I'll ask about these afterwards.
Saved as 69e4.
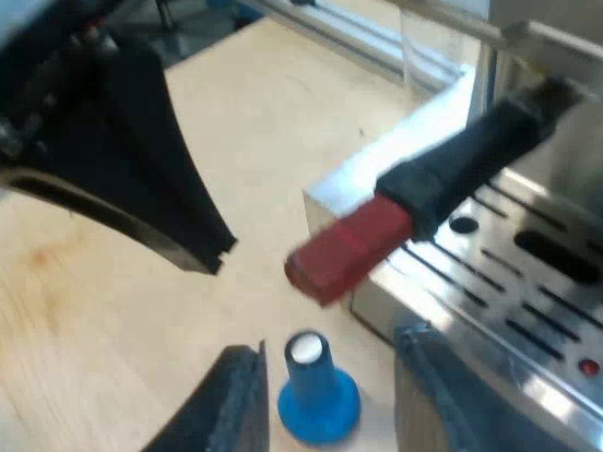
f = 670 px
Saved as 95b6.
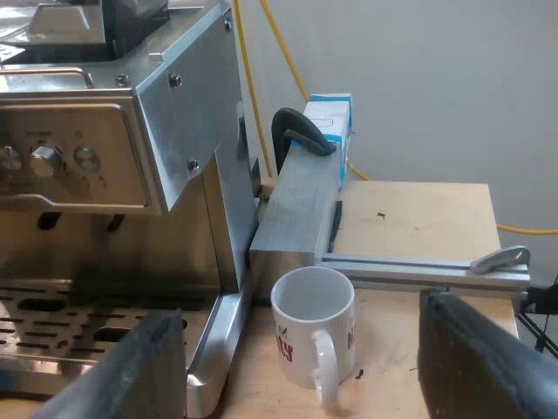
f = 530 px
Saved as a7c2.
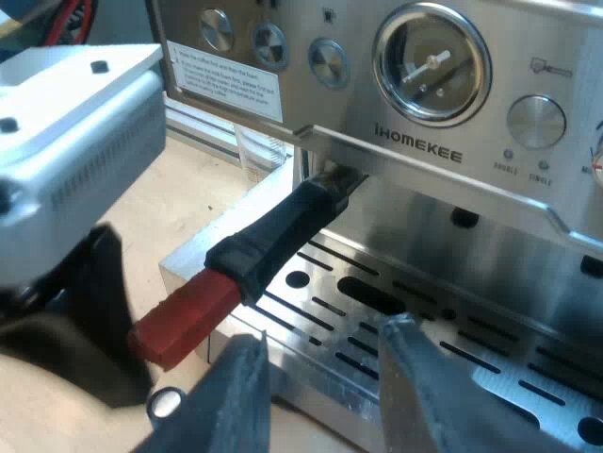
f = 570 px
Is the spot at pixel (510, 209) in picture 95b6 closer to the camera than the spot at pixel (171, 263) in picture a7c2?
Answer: No.
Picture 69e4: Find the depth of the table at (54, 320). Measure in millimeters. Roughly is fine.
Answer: 484 millimeters.
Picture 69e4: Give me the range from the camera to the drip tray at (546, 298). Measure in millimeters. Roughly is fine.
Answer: 379 millimeters.
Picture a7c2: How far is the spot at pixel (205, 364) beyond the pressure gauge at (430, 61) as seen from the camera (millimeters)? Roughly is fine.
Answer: 246 millimeters.
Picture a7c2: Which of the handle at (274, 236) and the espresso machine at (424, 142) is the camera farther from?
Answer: The handle.
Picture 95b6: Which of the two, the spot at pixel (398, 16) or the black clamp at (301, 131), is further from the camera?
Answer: The spot at pixel (398, 16).
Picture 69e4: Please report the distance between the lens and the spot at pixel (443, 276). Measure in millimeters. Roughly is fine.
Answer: 400 millimeters.
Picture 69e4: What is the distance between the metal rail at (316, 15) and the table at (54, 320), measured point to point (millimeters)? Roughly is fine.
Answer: 391 millimeters.
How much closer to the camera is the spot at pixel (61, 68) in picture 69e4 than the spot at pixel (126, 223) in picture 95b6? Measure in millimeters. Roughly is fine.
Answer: 370 millimeters.
